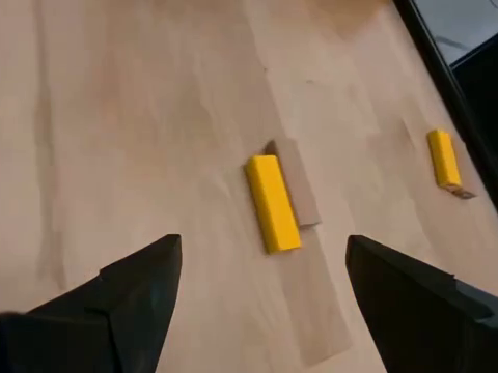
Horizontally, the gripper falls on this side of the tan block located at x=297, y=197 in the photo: left
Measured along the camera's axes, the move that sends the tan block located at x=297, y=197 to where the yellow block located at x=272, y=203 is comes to 2 centimeters left, 0 centimeters down and 1 centimeter back.
